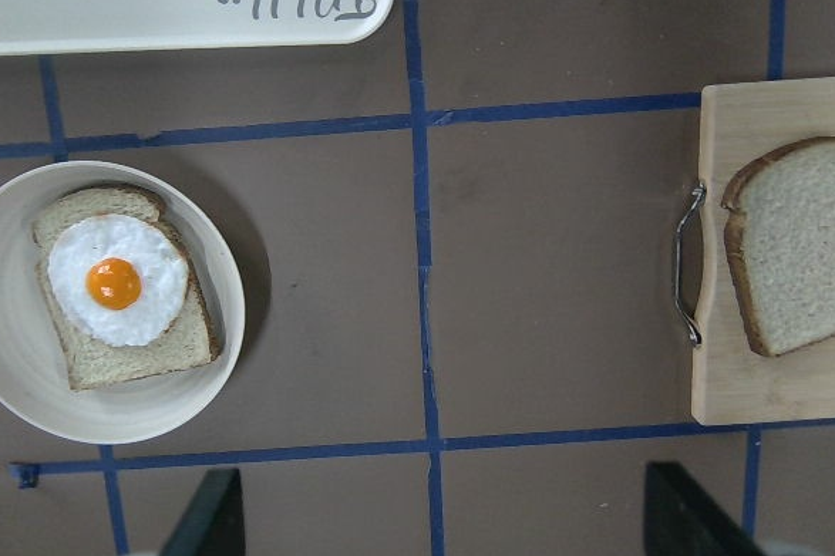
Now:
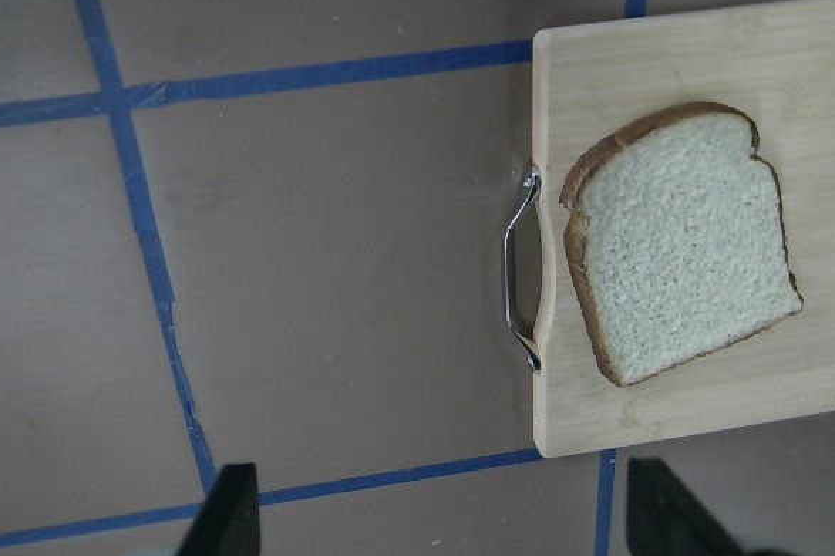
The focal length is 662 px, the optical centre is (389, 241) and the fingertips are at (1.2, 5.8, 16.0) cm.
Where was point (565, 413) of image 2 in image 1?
[721, 383]
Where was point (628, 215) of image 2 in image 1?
[774, 214]
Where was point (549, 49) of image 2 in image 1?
[716, 94]
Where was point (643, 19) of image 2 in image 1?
[781, 81]
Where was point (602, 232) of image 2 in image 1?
[755, 226]
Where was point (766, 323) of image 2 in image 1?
out of view
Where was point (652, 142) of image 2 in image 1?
[792, 160]
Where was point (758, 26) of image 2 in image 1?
out of view
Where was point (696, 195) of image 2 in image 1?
[826, 202]
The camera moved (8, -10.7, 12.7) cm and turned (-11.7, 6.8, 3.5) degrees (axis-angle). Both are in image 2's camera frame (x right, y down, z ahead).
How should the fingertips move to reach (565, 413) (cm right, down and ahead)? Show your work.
In image 1: (721, 383)
Lens distortion: small
With the camera's turn undone = (721, 383) rotated by (11.7, -6.8, -3.5) degrees = (626, 225)
Parallax in y = 225 - 413 = -188 px
Pixels from centre = 225 - 241 = -16 px
Depth = (focal length · move down - pixels from centre · move ahead) / parallax = (662 · (-10.7) - (-16) · 12.7) / (-188) = (-7083.4 - (-203.2)) / (-188) = -6880.2 / (-188) = 36.6 cm
Right of the camera = (x - centre x) · depth / focal length = (565 - 389) · 36.6 / 662 = 9.7 cm
Down from the camera = (y - centre y) · depth / focal length = (413 - 241) · 36.6 / 662 = 9.5 cm
From the fingertips = (right, down, depth) - fingertips = (9.7, 9.5, 36.6) - (1.2, 5.8, 16.0) = (8.5, 3.7, 20.6) cm
Would the fingertips close on that exact spot? no
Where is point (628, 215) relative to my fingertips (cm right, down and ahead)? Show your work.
In image 1: (774, 214)
Lens distortion: small
With the camera's turn undone = (774, 214) rotated by (11.7, -6.8, -3.5) degrees = (679, 60)
Parallax in y = 60 - 215 = -155 px
Pixels from centre = 60 - 241 = -181 px
Depth = (focal length · move down - pixels from centre · move ahead) / parallax = (662 · (-10.7) - (-181) · 12.7) / (-155) = (-7083.4 - (-2298.7)) / (-155) = -4784.7 / (-155) = 30.9 cm
Right of the camera = (x - centre x) · depth / focal length = (628 - 389) · 30.9 / 662 = 11.2 cm
Down from the camera = (y - centre y) · depth / focal length = (215 - 241) · 30.9 / 662 = -1.2 cm
From the fingertips = (right, down, depth) - fingertips = (11.2, -1.2, 30.9) - (1.2, 5.8, 16.0) = (10.0, -7.0, 14.9) cm
Would the fingertips close on that exact spot? no
